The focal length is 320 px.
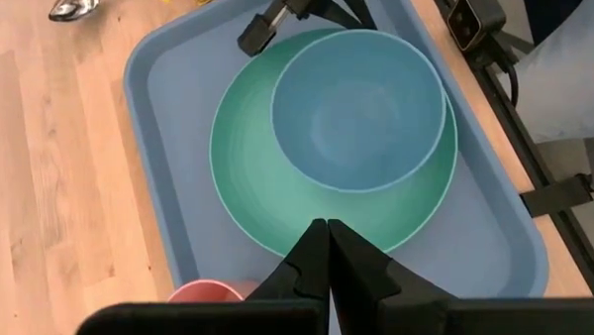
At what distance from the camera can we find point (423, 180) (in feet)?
1.013

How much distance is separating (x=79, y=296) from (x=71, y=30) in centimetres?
36.9

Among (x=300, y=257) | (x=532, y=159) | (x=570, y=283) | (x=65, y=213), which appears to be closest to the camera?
(x=300, y=257)

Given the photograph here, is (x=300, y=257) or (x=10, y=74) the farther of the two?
(x=10, y=74)

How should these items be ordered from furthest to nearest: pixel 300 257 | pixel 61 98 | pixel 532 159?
pixel 61 98
pixel 532 159
pixel 300 257

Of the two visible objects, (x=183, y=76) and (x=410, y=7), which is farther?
(x=183, y=76)

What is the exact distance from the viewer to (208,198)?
36.6cm

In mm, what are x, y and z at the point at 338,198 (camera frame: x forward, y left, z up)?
(335, -43, -33)

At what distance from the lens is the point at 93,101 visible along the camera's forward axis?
0.426 m

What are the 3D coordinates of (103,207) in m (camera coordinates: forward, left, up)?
(0.390, 0.240, -0.050)

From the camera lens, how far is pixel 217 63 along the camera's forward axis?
15.91 inches

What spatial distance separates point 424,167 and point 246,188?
18.3cm

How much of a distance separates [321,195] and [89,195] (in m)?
0.293

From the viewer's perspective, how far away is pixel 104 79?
0.431 m

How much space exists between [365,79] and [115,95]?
12.81 inches

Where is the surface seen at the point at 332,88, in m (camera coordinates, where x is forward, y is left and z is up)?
(0.335, -0.036, 0.082)

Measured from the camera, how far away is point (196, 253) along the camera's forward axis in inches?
13.97

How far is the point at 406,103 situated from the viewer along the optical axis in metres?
0.313

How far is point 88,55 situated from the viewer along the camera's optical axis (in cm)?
44.3

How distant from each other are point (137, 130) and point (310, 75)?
0.704 feet

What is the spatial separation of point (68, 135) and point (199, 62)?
20.2 cm

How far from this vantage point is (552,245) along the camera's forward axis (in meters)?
0.297

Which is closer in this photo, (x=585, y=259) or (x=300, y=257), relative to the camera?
(x=300, y=257)
